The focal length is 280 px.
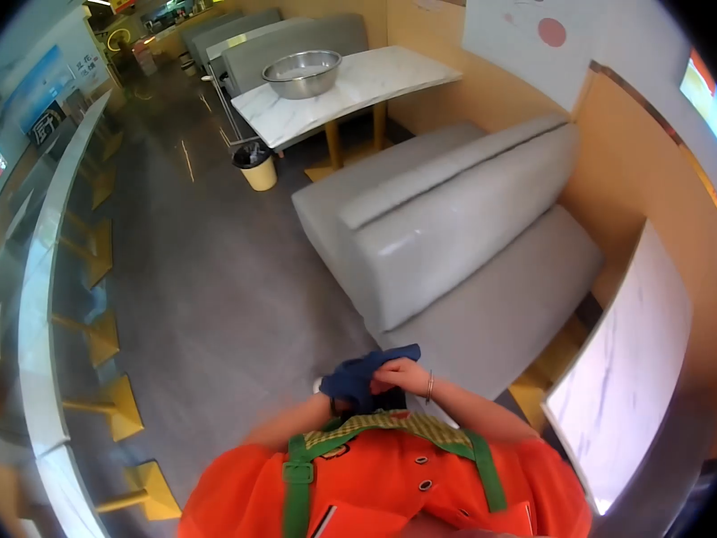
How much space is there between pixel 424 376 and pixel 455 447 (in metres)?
0.21

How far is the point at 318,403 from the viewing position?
39.7 centimetres

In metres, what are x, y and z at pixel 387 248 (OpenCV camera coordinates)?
(0.064, -0.046, 0.611)

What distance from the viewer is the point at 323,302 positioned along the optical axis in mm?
1386

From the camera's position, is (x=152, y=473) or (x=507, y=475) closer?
(x=507, y=475)

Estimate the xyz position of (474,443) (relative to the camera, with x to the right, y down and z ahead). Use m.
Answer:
(0.127, 0.183, 0.229)

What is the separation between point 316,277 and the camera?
146.0cm

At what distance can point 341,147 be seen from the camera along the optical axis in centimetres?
161.0

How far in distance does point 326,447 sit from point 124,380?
64.15 inches

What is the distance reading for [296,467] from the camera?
0.19 m

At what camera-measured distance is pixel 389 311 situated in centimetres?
82.8

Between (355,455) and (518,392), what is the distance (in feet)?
4.32

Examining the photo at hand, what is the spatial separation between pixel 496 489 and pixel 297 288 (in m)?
1.34

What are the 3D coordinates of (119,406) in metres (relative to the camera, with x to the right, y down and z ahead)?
(-1.380, 0.790, 0.982)

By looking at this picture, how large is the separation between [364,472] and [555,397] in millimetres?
630

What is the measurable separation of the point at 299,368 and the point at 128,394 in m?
1.08

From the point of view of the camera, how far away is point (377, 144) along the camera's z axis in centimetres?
166.2

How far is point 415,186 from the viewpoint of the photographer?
638mm

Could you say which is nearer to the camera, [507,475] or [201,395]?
[507,475]

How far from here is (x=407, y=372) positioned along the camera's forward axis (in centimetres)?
44.2
